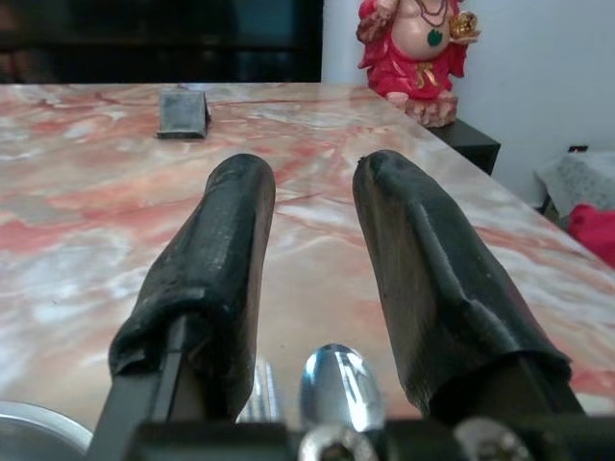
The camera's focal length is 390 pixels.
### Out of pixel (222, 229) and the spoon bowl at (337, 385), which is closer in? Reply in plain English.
pixel (222, 229)

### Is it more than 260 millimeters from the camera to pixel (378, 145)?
yes

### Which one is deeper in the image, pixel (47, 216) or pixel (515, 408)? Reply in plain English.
Pixel (47, 216) is the more distant one.

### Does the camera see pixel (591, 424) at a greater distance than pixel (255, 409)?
no

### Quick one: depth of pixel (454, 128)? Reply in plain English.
It's 1088 millimeters away.

